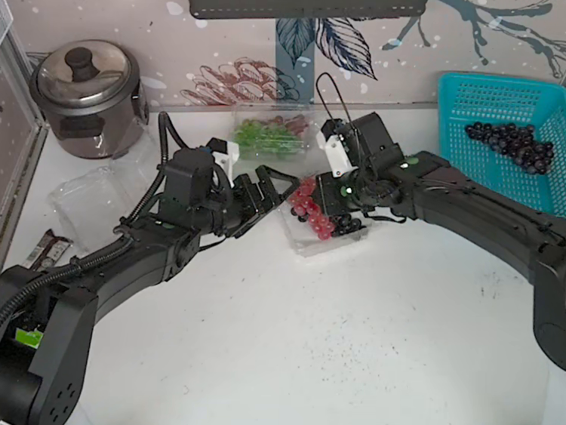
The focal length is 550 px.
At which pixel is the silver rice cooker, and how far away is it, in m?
(91, 97), 1.018 m
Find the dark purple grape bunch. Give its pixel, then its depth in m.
(520, 142), 1.117 m
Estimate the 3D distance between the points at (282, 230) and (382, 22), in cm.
47.8
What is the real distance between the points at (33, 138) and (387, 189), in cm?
90.7
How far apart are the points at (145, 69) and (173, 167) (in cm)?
55.3
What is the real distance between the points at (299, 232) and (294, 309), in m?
0.139
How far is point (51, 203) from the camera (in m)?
1.076
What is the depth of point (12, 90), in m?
1.189
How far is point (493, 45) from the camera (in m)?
1.161
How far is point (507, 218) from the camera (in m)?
0.569
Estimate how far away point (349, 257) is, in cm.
100.2
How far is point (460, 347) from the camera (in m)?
0.890
